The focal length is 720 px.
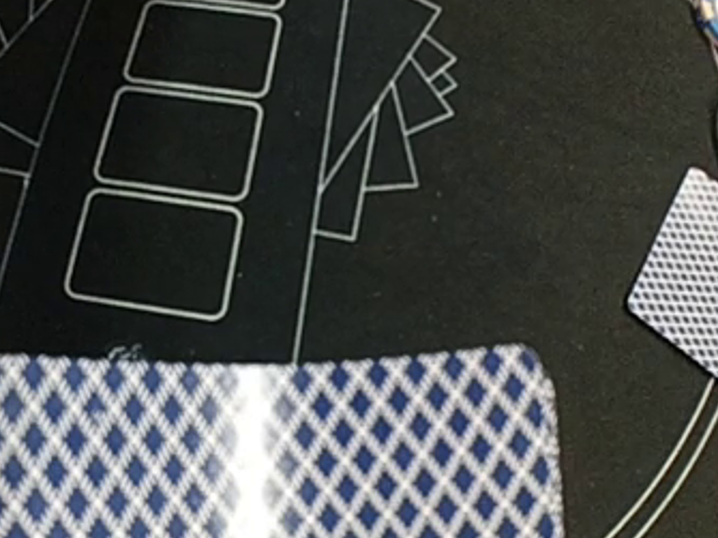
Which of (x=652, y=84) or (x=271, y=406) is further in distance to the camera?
(x=652, y=84)

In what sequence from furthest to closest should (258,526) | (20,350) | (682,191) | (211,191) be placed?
(682,191) → (211,191) → (20,350) → (258,526)

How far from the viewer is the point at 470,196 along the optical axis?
0.214 metres

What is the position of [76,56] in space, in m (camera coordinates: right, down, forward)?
(-0.090, -0.068, 0.211)

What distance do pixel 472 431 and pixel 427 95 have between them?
166 mm

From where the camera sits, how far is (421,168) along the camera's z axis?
0.705 feet

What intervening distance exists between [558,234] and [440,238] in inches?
1.48

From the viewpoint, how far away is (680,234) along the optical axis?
220mm

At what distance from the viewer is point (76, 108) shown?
206mm

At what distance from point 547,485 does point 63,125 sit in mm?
182

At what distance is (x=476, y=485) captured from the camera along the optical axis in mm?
72

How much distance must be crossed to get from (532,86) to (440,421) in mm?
182

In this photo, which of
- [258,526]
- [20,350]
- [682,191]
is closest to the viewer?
[258,526]

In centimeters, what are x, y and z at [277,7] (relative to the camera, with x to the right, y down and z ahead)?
(-2.6, -8.7, 22.7)

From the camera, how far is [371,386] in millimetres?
73

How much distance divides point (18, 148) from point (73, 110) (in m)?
0.021

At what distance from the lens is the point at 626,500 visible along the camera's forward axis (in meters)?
0.191

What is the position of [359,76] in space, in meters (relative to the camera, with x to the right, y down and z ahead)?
(0.000, -0.061, 0.222)

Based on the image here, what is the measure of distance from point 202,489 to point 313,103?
0.550 feet

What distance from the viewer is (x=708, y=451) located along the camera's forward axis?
0.199 metres

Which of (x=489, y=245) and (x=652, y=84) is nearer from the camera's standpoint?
(x=489, y=245)

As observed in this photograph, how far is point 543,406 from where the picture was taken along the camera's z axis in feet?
0.250

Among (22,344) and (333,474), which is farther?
(22,344)
